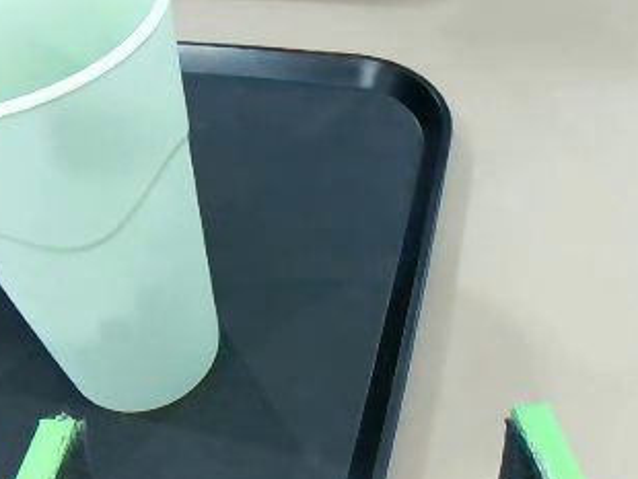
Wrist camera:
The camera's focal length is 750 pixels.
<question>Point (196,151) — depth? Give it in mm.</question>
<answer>382 mm</answer>
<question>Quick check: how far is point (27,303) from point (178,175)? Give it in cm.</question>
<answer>6.4 cm</answer>
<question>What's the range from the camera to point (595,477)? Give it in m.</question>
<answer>0.257 m</answer>
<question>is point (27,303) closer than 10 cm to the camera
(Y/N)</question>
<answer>N</answer>
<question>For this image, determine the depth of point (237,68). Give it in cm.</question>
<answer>42.2 cm</answer>
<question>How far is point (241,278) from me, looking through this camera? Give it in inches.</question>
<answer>12.9 in</answer>
